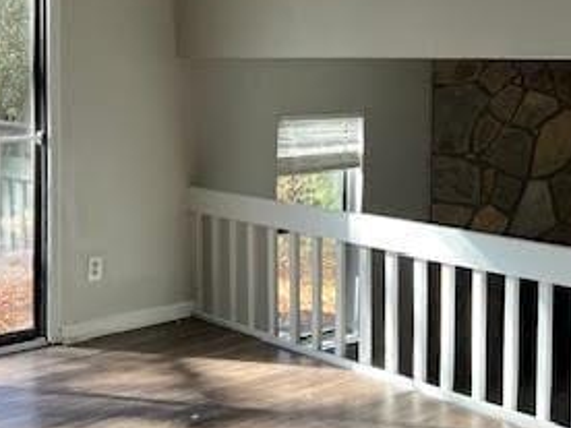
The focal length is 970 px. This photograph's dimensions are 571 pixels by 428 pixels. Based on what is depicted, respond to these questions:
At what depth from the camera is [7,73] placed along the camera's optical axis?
4503 mm

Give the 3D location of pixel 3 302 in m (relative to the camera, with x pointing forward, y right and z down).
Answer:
(4.68, -1.39, 0.44)

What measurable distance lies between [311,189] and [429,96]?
54.3 inches

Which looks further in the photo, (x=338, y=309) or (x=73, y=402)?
(x=338, y=309)

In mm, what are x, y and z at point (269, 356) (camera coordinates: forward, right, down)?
(4787, -83, 692)

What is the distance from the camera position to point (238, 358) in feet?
15.5

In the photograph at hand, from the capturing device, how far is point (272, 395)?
4.24m

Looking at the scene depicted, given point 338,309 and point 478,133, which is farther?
point 478,133

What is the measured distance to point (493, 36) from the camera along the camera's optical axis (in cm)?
383

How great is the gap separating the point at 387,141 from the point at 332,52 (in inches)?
89.7

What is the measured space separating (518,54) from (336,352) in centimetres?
188

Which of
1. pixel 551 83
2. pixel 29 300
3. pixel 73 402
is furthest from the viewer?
pixel 551 83

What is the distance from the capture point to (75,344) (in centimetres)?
484

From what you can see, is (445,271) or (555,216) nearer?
(445,271)

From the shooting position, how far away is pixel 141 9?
497cm

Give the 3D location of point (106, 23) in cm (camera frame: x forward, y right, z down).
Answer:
(481, -90, -97)

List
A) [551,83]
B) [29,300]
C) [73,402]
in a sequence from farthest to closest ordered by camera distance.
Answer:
[551,83]
[29,300]
[73,402]

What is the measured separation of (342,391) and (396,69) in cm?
294

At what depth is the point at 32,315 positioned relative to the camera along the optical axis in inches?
188

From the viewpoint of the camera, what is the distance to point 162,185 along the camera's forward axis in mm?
5215

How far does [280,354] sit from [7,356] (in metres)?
1.33

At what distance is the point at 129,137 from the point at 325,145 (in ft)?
5.25

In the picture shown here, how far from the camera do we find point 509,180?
6777 millimetres
